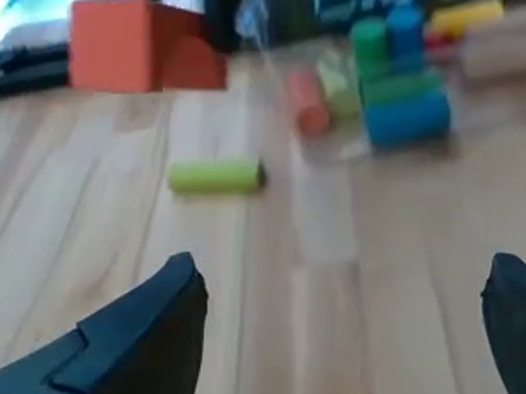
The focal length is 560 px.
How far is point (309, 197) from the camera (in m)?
0.420
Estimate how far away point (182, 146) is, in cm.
49.9
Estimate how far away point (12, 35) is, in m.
0.741
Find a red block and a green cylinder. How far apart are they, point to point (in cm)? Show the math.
Red block: at (139, 48), depth ≈ 17.9 cm
Green cylinder: at (223, 175), depth ≈ 44.0 cm
Difference in the image plane ≈ 3.5 cm
Depth difference = 44.0 − 17.9 = 26.1 cm
Total distance = √(difference in the image plane² + depth difference²) = √(3.5² + 26.1²) = 26.3 cm
